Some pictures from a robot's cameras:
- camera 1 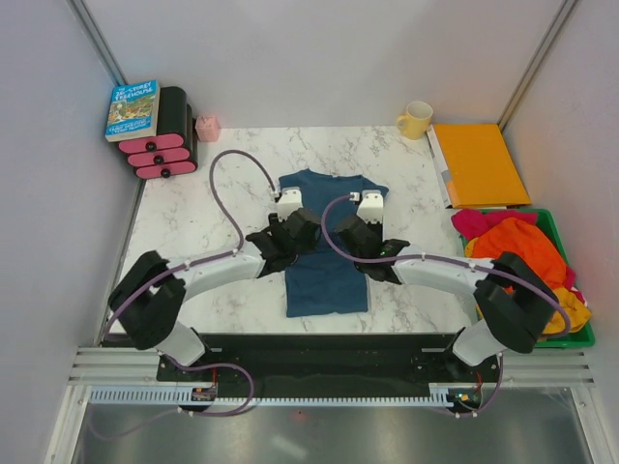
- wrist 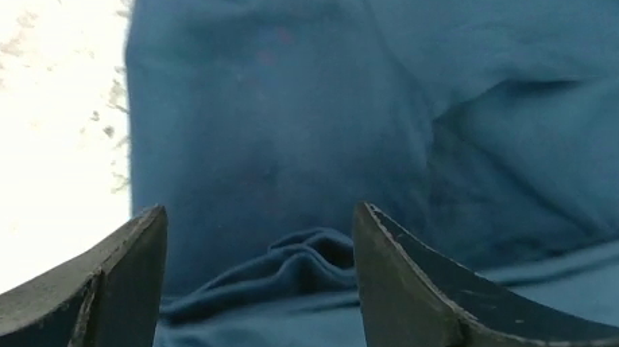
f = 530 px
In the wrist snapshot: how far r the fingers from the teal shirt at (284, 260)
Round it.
6 cm.

